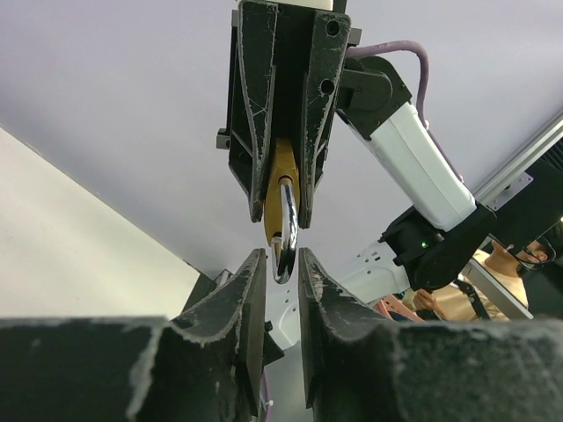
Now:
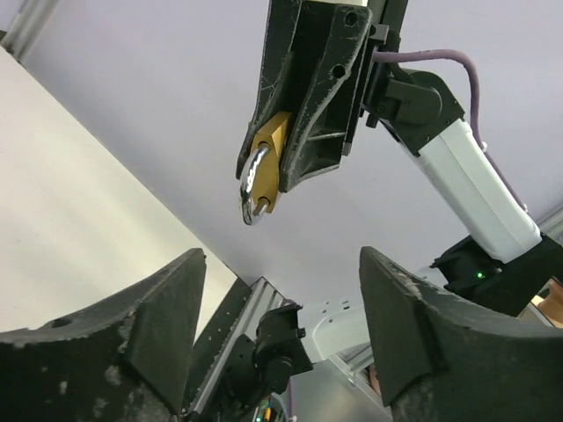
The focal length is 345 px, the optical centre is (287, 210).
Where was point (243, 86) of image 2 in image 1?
[183, 79]
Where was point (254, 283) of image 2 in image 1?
[218, 276]
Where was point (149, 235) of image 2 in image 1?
[102, 244]
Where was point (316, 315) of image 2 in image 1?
[279, 305]
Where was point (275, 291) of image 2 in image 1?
hidden
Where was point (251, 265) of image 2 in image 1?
[212, 259]
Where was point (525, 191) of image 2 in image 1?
[463, 162]
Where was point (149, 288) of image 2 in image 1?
on the gripper
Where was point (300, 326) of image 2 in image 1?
[266, 318]
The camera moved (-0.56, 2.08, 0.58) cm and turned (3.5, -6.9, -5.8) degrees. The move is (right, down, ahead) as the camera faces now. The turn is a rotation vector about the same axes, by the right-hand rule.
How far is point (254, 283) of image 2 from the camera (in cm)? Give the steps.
Same point in image 1: (218, 276)
Lens distortion: small
Corrected for the turn = (218, 276) rotated by (-3.5, 6.9, 5.8) degrees = (252, 292)
Shift in y = 292 - 283 = 9 px, too small to triangulate
Depth ≈ 79.4 cm
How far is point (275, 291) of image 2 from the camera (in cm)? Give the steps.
Same point in image 1: hidden, so can't triangulate
Depth ≈ 79.1 cm
